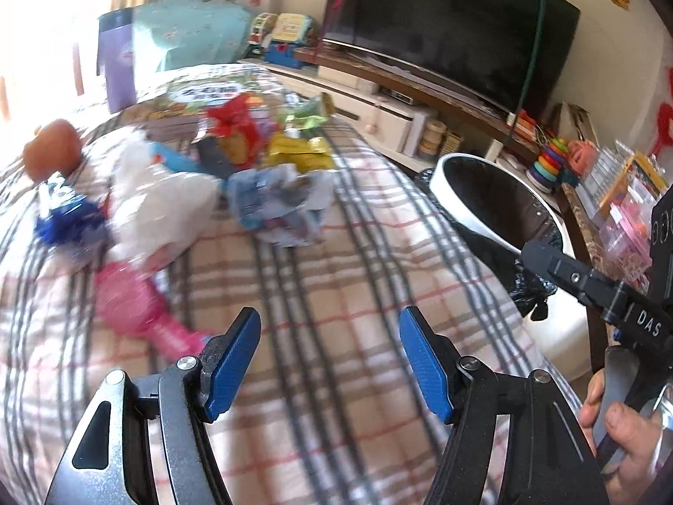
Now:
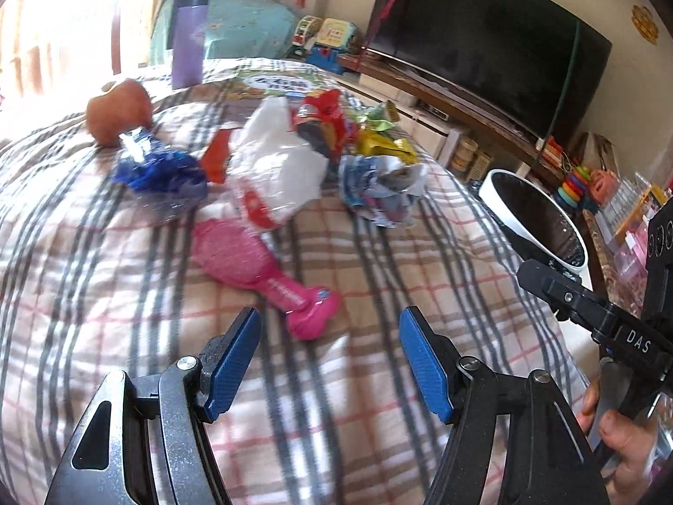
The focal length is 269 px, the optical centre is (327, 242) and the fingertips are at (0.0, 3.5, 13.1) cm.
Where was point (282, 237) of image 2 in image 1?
[176, 274]
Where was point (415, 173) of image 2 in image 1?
[317, 180]
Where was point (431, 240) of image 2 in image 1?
[355, 255]
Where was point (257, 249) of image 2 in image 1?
[145, 293]
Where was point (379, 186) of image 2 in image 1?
[273, 203]
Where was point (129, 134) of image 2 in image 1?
[46, 182]
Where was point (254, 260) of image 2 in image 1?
[141, 306]
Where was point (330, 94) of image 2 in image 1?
[236, 100]
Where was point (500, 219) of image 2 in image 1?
[451, 214]
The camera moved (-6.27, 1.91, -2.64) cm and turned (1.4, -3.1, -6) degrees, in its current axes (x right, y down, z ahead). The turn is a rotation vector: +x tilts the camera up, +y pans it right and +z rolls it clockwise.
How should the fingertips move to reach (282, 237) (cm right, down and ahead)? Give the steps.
Match in image 1: (176, 274)
Lens distortion: too large to triangulate
Estimated depth ≈ 19.0 cm
Right of the camera = (x − centre x) × depth ÷ focal length = (282 − 327) × 19.0 ÷ 269 = -3.2 cm
Down from the camera = (y − centre y) × depth ÷ focal length = (237 − 242) × 19.0 ÷ 269 = -0.4 cm
Offset = (right, down, depth) − fingertips = (-3.2, -0.4, 19.0) − (0.0, 3.5, 13.1) = (-3.2, -3.9, 5.9) cm
Between the fingers? no
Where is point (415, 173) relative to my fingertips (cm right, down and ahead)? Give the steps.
Match in image 1: (317, 180)
Lens distortion: too large to triangulate
Estimated depth ≈ 19.3 cm
Right of the camera ≈ 6.7 cm
Down from the camera ≈ -5.3 cm
Offset = (right, down, depth) − fingertips = (6.7, -5.3, 19.3) − (0.0, 3.5, 13.1) = (6.7, -8.8, 6.2) cm
Between the fingers? no
